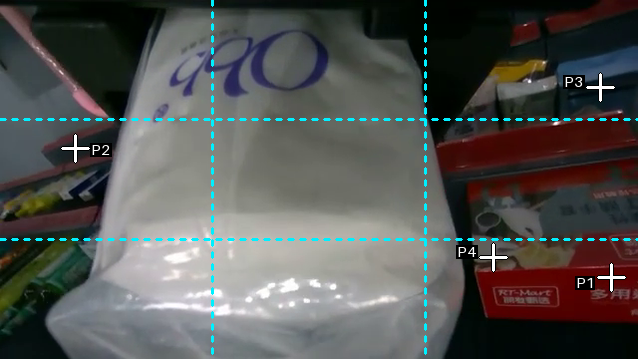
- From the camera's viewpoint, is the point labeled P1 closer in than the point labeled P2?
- Yes.
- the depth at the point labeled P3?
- 60 centimetres or so.
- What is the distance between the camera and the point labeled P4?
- Its depth is about 26 centimetres.
